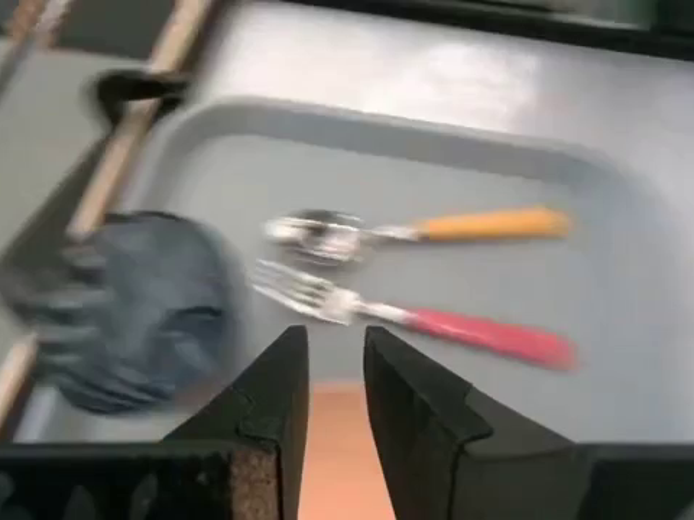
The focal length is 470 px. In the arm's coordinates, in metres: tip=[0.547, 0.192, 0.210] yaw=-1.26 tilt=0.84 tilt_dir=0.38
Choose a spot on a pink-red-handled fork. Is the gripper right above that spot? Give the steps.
Pink-red-handled fork: at (298, 289)
Where the gripper would land: (338, 453)
Offset right in the picture: about -0.025 m
Offset up in the picture: about 0.113 m
Picture right, in the arm's axes = (cos(yaw), sin(yaw)) = (cos(-1.26), sin(-1.26)) = (0.306, -0.952)
Picture up, in the arm's axes = (-sin(yaw), cos(yaw)) = (0.952, 0.306)
Move = offset right * picture right + offset up * picture up = -0.025 * (0.306, -0.952) + 0.113 * (0.952, 0.306) = (0.100, 0.058) m
New position = tip + move = (0.547, 0.192) + (0.100, 0.058) = (0.647, 0.250) m
Distance to move = sqrt(0.100^2 + 0.058^2) = 0.116 m
Lined up (within 0.02 m)? 0.116 >= 0.02, so no
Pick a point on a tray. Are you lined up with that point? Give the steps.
Tray: at (250, 159)
Where the gripper would land: (338, 453)
Offset right in the picture: about -0.067 m
Offset up in the picture: about 0.241 m
Picture right, in the arm's axes = (cos(yaw), sin(yaw)) = (cos(-1.26), sin(-1.26)) = (0.306, -0.952)
Picture up, in the arm's axes = (-sin(yaw), cos(yaw)) = (0.952, 0.306)
Move = offset right * picture right + offset up * picture up = -0.067 * (0.306, -0.952) + 0.241 * (0.952, 0.306) = (0.209, 0.138) m
New position = tip + move = (0.547, 0.192) + (0.209, 0.138) = (0.756, 0.330) m
Distance to move = sqrt(0.209^2 + 0.138^2) = 0.250 m
Lined up (within 0.02 m)? 0.250 >= 0.02, so no
